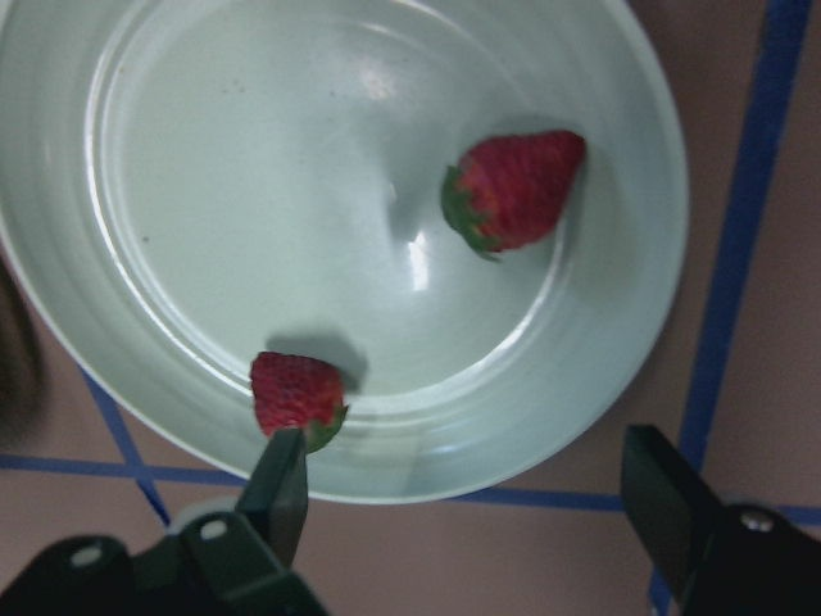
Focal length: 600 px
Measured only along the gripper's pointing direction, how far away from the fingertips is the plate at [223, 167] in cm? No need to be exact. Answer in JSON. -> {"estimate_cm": 3}
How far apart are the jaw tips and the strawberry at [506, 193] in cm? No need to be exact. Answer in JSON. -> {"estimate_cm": 7}
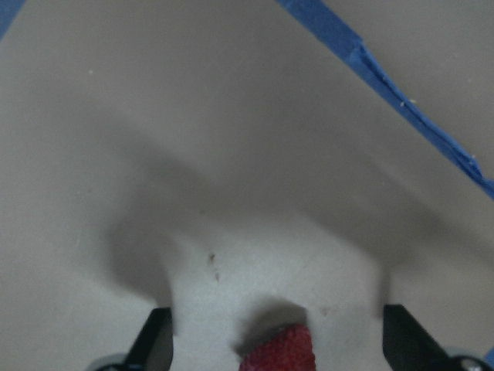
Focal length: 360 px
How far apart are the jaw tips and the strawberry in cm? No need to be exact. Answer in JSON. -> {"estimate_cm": 3}
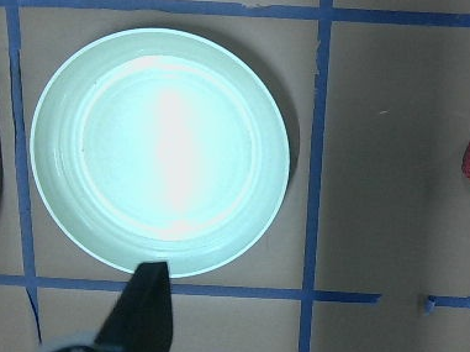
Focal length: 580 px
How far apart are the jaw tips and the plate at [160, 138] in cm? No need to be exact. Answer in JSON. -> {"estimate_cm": 32}
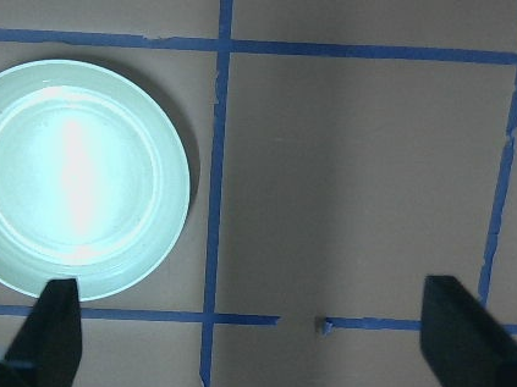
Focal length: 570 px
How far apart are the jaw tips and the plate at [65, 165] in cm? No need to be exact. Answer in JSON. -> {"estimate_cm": 33}
